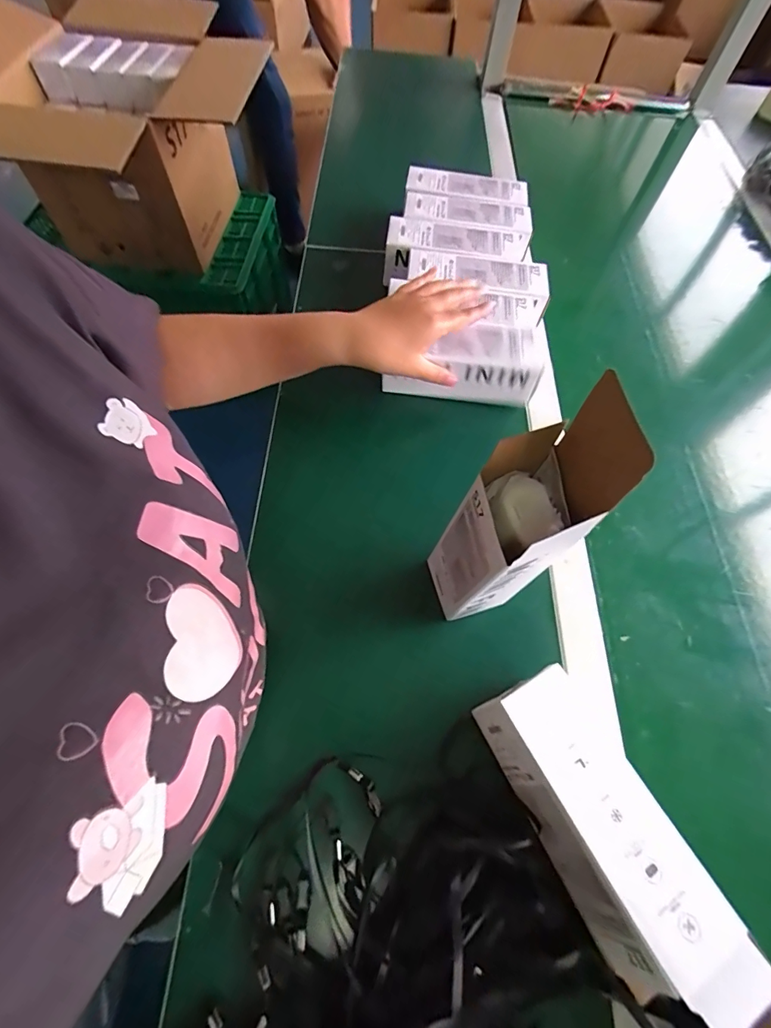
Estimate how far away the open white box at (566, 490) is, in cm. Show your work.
Edge pixels: (432, 584), (634, 414)
Actual size ≈ 18.9 cm
Size in the image = √((634 - 432)² + (584 - 414)²) = 264 px
Focal length ≈ 420 px
Distance from the camera = focal length · actual size / size in the image = 420 · 18.9 / 264 = 30.1 cm
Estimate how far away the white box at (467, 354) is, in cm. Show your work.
Edge pixels: (382, 376), (534, 392)
Actual size ≈ 17.8 cm
Size in the image = √((534 - 382)² + (392 - 376)²) = 153 px
Distance from the camera = focal length · actual size / size in the image = 420 · 17.8 / 153 = 48.9 cm
